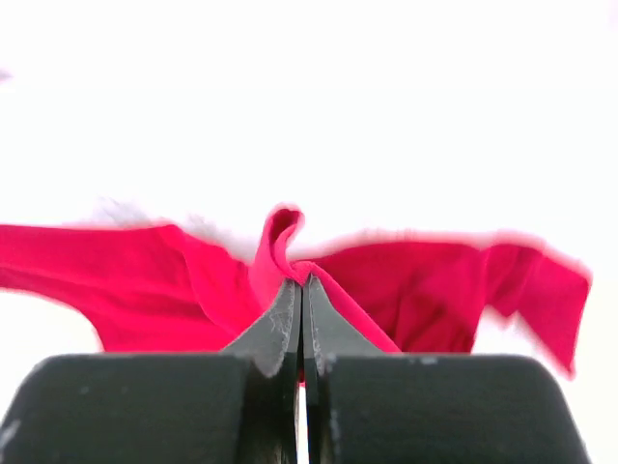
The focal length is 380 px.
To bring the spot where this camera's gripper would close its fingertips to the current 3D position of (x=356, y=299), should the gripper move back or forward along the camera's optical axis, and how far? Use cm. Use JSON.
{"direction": "forward", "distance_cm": 26.3}

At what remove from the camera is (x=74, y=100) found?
500mm

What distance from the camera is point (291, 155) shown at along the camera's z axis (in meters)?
0.457

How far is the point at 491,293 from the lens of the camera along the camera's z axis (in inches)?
15.83

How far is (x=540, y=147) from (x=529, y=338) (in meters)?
0.217

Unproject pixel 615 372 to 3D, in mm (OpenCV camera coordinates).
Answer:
(312, 141, 378)

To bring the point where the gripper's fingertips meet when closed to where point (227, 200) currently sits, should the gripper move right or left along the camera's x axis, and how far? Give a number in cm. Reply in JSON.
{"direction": "left", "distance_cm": 9.3}

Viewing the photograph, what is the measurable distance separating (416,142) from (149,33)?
391 millimetres

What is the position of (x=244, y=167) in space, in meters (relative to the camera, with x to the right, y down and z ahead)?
(-0.076, -0.079, 0.459)

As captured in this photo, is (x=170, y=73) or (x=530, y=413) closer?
(x=530, y=413)

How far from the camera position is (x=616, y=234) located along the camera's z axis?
1.333 feet

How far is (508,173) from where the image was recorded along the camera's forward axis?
43.0cm

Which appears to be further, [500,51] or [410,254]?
[500,51]

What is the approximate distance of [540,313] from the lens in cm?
39.5

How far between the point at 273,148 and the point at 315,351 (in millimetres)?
406

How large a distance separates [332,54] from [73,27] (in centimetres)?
37.0

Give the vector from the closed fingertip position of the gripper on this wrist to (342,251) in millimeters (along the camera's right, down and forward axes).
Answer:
(41, 0, 276)

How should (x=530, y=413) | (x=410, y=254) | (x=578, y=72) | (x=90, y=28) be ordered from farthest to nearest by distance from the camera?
(x=90, y=28)
(x=578, y=72)
(x=410, y=254)
(x=530, y=413)

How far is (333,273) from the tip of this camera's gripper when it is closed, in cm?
27.1

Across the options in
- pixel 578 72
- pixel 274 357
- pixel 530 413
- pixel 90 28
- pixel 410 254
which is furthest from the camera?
pixel 90 28

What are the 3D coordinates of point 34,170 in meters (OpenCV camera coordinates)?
(-0.353, -0.080, 0.483)

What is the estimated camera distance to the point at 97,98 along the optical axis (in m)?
0.498

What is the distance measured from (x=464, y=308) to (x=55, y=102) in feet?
1.889

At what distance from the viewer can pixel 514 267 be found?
0.403 metres

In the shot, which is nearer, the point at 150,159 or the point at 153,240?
the point at 153,240

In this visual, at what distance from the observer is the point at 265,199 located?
17.63 inches

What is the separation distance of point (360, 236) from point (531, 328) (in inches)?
8.01
